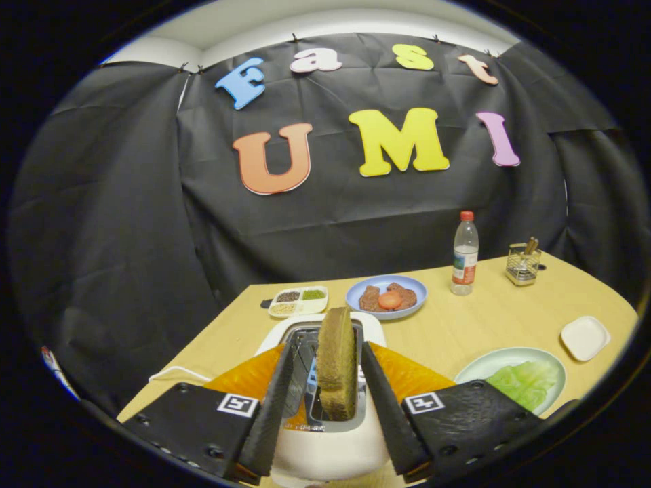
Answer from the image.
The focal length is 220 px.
How far is the pale green plate at x=489, y=363 from where the picture was taken? Answer in inches. Number only.
8.1
Figure out whether the tabletop at x=468, y=324 or pixel x=251, y=329 is nearer the camera.
tabletop at x=468, y=324
How much depth separates the bottle at x=465, y=255 from pixel x=501, y=163? Answer in inches. Number only.
7.8
Camera distance of the blue plate at x=386, y=297? Answer in inches. Number only.
19.7
I'm checking: pixel x=246, y=326 further than 10 inches from the camera? Return a boolean.
true
Are the camera and pixel x=185, y=180 separated by more than 66 inches? Return a boolean.
false
Estimate how far from the lens pixel x=171, y=185 is. Answer in inches. Number only.
26.7
what is distance of pixel x=215, y=103 to the camera
Answer in inches. Number only.
27.5
